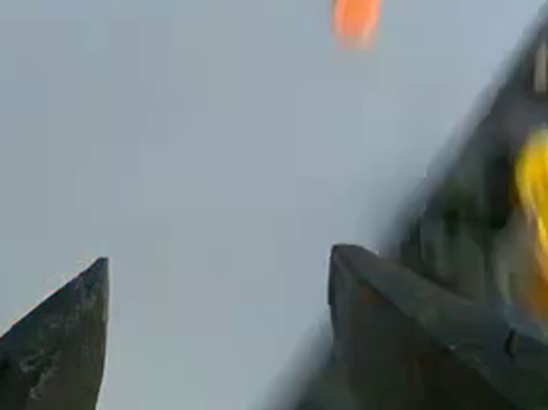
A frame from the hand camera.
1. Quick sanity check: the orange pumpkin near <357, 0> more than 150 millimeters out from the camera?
yes
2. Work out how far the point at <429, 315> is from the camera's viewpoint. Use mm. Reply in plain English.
Judging by eye, the point at <429, 315> is 83 millimeters from the camera.
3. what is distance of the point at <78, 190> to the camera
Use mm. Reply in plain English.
From the lens, the point at <78, 190> is about 208 millimeters away.
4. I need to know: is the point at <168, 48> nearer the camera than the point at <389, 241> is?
yes
